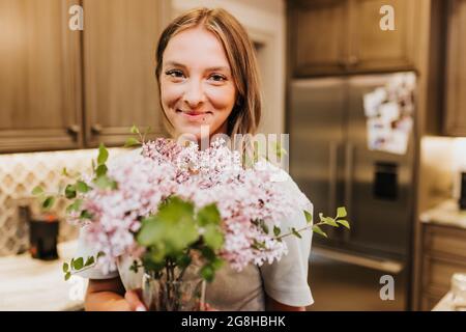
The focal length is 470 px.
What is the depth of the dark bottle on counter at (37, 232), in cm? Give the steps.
Endpoints: (19, 206), (57, 258)
Real size ≈ 28.3 cm
Size in pixels = sqrt((57 - 19)^2 + (258 - 206)^2) = 64 px
Depth = focal length * real size / size in pixels = 470 * 28.3 / 64 = 207.8 cm
